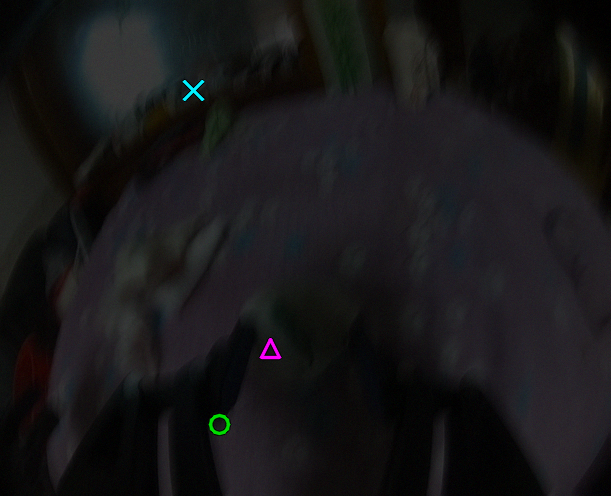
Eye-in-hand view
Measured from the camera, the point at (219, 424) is 128mm away.
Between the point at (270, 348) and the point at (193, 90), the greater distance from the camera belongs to the point at (193, 90).
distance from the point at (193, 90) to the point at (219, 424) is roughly 903mm
